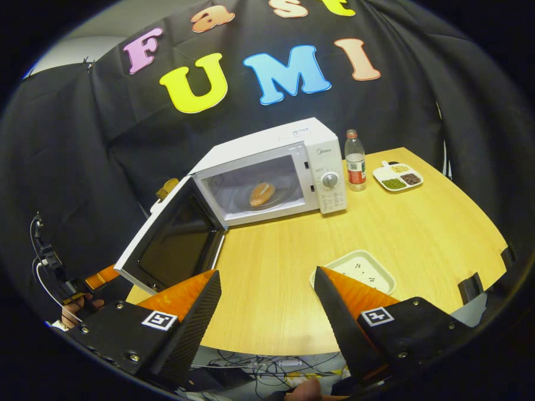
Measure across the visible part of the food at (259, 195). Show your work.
Physical size ≈ 10.3 cm
Endpoints: (250, 205), (271, 184)
Size in pixels = √((271 − 250)² + (205 − 184)²) = 30 px
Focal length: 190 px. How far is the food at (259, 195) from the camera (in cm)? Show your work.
Distance from the camera = focal length × physical size / size in pixels = 190 × 10.3 / 30 = 65.2 cm
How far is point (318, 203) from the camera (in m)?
0.54
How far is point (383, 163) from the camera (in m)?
0.62
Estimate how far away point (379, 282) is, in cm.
29.1
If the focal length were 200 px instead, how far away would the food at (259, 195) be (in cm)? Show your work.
Distance from the camera = focal length × physical size / size in pixels = 200 × 10.3 / 30 = 68.7 cm
